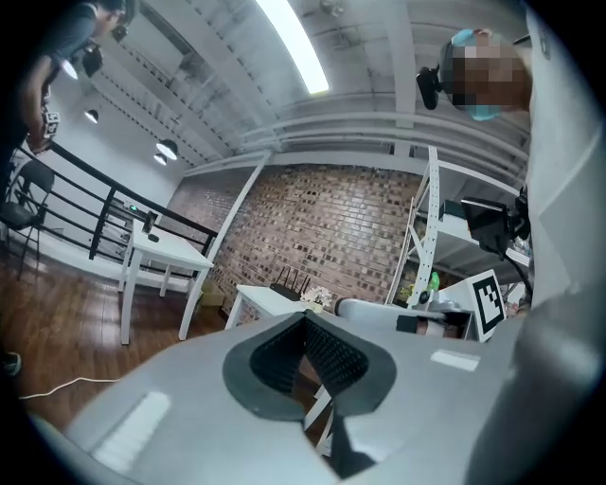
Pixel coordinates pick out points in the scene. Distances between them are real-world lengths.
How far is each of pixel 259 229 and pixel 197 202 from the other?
7.358 ft

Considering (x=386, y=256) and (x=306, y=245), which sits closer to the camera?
(x=386, y=256)

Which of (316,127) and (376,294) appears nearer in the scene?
(376,294)

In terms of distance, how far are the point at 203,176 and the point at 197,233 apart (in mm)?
2565

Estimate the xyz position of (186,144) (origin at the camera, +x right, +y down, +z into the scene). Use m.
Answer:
(-3.110, -2.619, 2.744)

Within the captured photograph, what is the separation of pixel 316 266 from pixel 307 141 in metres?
2.011

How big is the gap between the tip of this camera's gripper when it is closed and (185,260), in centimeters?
98.1

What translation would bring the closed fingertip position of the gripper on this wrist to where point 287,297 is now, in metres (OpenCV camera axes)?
(-0.119, 0.378, 0.935)

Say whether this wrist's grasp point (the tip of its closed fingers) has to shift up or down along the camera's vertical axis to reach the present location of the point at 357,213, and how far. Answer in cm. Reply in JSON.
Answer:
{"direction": "up", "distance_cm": 32.7}

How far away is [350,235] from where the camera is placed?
48.89 inches

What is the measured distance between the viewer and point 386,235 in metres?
1.111

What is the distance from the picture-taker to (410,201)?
45.26 inches

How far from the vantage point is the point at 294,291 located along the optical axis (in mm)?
1135

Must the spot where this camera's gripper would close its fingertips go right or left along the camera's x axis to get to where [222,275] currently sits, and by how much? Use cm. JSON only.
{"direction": "left", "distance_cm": 99.8}

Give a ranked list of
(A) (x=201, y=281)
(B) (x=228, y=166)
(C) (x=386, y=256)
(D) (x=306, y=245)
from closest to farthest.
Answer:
(A) (x=201, y=281) → (C) (x=386, y=256) → (D) (x=306, y=245) → (B) (x=228, y=166)

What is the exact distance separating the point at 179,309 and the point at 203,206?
2.177 meters

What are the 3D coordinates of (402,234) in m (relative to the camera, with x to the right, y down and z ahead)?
(0.853, -0.062, 1.058)

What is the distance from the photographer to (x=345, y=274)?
1.109m

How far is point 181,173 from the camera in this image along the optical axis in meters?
3.146

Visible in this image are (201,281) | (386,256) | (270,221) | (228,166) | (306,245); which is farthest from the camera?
(228,166)

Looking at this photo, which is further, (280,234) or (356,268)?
(280,234)

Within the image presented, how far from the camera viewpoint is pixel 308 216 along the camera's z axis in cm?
153.5

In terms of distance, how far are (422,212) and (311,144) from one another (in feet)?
6.331

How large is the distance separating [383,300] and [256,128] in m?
3.170

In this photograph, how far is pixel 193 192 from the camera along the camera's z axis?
3.034 meters

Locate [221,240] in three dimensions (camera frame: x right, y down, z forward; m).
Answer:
(-1.129, -0.022, 1.836)

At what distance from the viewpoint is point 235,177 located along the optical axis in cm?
258.2
